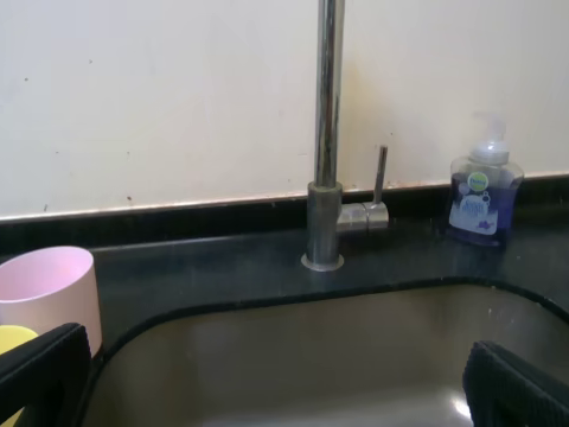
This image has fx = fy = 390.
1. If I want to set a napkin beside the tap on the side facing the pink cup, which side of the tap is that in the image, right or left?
left
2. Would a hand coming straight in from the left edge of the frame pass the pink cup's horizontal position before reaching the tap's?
yes
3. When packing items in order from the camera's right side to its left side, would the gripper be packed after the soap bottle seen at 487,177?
yes
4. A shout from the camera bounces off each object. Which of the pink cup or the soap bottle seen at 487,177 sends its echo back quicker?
the pink cup
